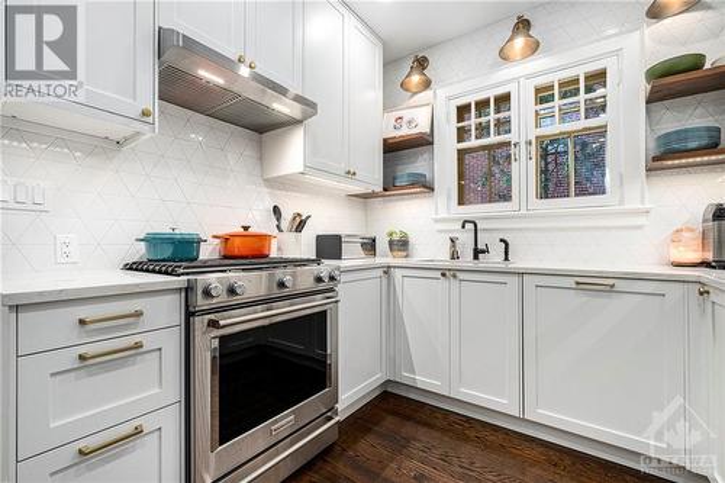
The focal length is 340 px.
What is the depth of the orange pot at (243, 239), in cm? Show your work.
Edges: (211, 237), (275, 237)
Actual size ~ 32.1 cm
Apparent size = 275 - 211 = 64 px
Distance from the camera = focal length * actual size / apparent size = 340 * 32.1 / 64 = 170.5 cm
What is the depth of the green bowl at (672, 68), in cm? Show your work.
Edges: (645, 74), (706, 57)
Actual size ~ 32.8 cm
Apparent size = sqrt((706 - 645)**2 + (74 - 57)**2) = 63 px
Distance from the camera = focal length * actual size / apparent size = 340 * 32.8 / 63 = 177.0 cm
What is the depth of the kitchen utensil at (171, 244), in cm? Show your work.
Edges: (136, 240), (205, 240)
Actual size ~ 30.1 cm
Apparent size = 205 - 136 = 69 px
Distance from the camera = focal length * actual size / apparent size = 340 * 30.1 / 69 = 148.3 cm
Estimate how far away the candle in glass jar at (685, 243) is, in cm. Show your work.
Edges: (685, 225), (685, 266)
Actual size ~ 21.3 cm
Apparent size = 266 - 225 = 41 px
Distance from the camera = focal length * actual size / apparent size = 340 * 21.3 / 41 = 176.6 cm
